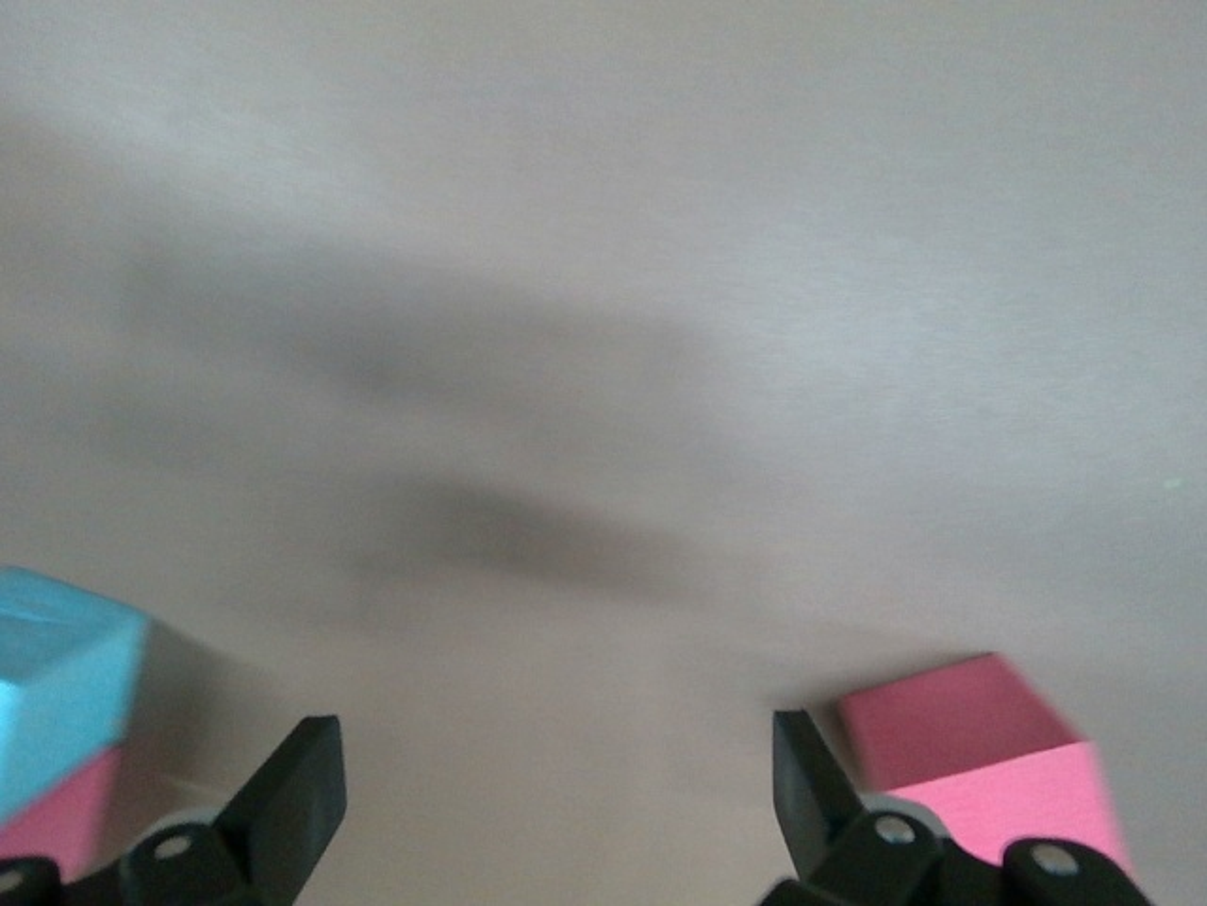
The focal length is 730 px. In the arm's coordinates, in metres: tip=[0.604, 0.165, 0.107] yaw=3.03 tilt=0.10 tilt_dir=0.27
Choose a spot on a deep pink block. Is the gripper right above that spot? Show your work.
Deep pink block: pixel (962, 740)
Spot straight below the gripper: (604, 570)
Gap right in the picture ≈ 0.117 m
Gap up in the picture ≈ -0.042 m
Picture right, in the arm's axes = (cos(yaw), sin(yaw)) = (cos(3.03), sin(3.03)) = (-0.994, 0.111)
Picture up, in the arm's axes = (-sin(yaw), cos(yaw)) = (-0.111, -0.994)
Move = gap right × picture right + gap up × picture up = 0.117 × (-0.994, 0.111) + (-0.042) × (-0.111, -0.994) = (-0.112, 0.055) m
Target = tip + move = (0.604, 0.165) + (-0.112, 0.055) = (0.492, 0.220) m
Length of the move = √((-0.112)² + 0.055²) = 0.125 m
Lined up (within 0.02 m)? 0.125 ≥ 0.02, so no
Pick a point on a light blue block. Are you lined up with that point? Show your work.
Light blue block: pixel (68, 640)
Spot straight below the gripper: (604, 570)
Gap right in the picture ≈ -0.195 m
Gap up in the picture ≈ -0.021 m
Picture right, in the arm's axes = (cos(yaw), sin(yaw)) = (cos(3.03), sin(3.03)) = (-0.994, 0.111)
Picture up, in the arm's axes = (-sin(yaw), cos(yaw)) = (-0.111, -0.994)
Move = gap right × picture right + gap up × picture up = -0.195 × (-0.994, 0.111) + (-0.021) × (-0.111, -0.994) = (0.196, -0.001) m
Target = tip + move = (0.604, 0.165) + (0.196, -0.001) = (0.800, 0.164) m
Length of the move = √(0.196² + (-0.001)²) = 0.196 m
Lined up (within 0.02 m)? 0.196 ≥ 0.02, so no
